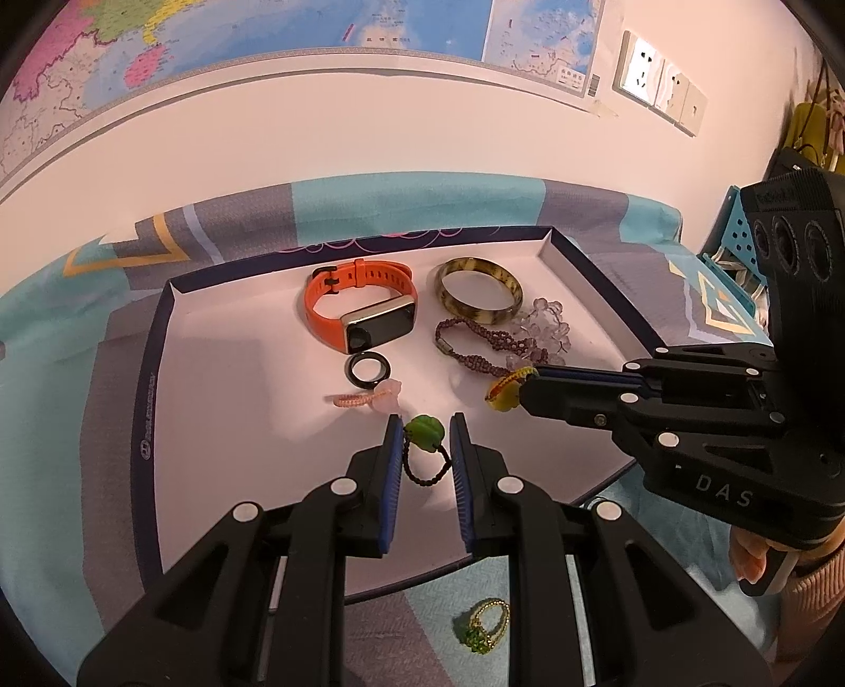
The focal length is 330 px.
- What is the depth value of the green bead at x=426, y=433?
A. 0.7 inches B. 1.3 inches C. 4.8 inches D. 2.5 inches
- C
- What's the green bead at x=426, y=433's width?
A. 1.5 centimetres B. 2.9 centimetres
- A
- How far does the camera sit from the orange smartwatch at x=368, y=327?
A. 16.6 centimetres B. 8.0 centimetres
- A
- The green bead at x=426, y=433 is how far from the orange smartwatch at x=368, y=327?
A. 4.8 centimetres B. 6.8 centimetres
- B
